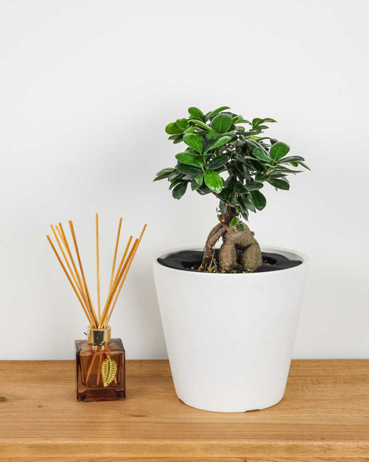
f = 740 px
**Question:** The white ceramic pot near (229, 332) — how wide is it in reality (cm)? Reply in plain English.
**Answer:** To fit around the white ceramic pot near (229, 332), the fingers should spread 20.0 cm.

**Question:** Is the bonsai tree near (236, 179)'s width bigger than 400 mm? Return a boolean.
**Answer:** false

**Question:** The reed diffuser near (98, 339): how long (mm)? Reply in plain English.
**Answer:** The span of the reed diffuser near (98, 339) along its longest direction is 232 mm.

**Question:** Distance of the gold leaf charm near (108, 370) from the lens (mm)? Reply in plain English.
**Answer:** The camera sees the gold leaf charm near (108, 370) at a depth of 919 mm.

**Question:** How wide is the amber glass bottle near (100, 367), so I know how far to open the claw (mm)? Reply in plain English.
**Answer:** A gripper closing on the amber glass bottle near (100, 367) needs an opening of about 61 mm.

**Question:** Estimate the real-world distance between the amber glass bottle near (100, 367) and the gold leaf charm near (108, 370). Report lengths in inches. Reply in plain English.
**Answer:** From the amber glass bottle near (100, 367) to the gold leaf charm near (108, 370) it is 0.4 in.

